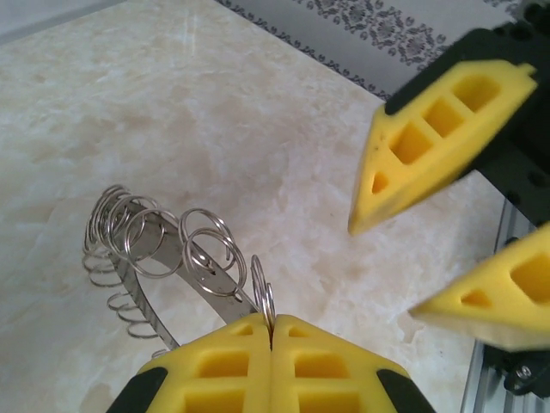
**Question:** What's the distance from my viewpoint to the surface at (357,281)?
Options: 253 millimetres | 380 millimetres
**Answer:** 380 millimetres

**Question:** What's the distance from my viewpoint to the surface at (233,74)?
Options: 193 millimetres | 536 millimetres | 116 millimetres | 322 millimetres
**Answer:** 536 millimetres

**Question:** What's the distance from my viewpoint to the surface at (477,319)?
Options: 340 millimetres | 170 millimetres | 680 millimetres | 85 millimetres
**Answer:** 85 millimetres

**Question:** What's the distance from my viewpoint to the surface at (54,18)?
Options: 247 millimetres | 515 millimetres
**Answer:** 515 millimetres

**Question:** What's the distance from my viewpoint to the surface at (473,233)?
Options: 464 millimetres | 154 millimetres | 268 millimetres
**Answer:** 464 millimetres

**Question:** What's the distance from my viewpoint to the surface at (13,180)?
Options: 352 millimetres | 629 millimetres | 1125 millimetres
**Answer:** 352 millimetres

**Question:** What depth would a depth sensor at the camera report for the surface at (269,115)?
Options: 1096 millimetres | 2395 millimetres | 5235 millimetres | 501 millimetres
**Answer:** 501 millimetres

